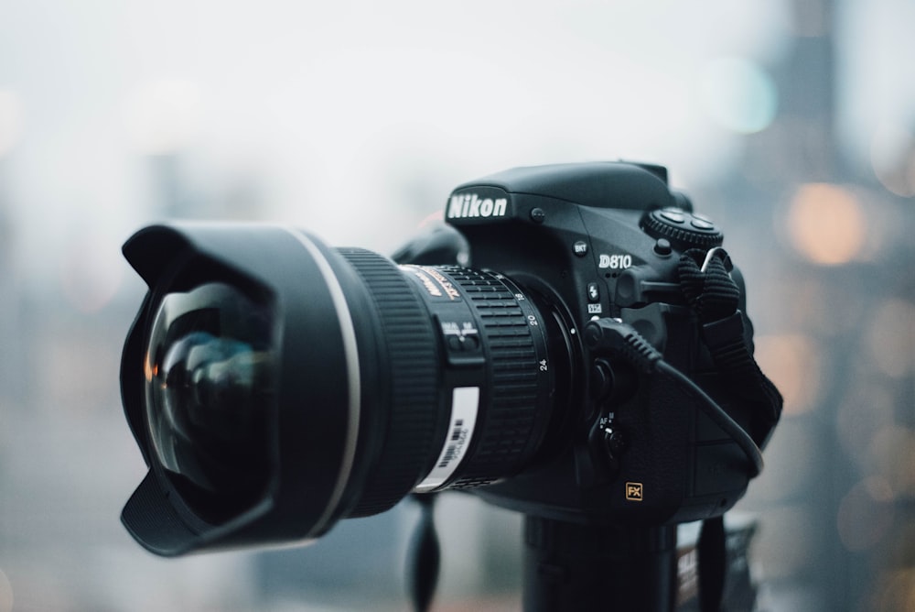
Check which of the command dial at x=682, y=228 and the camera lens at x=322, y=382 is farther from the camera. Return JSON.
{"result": "command dial"}
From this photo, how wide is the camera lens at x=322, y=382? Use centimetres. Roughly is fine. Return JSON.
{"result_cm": 8}
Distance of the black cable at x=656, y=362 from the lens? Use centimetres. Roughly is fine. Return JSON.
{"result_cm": 43}
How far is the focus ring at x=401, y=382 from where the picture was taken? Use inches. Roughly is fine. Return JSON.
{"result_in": 16}
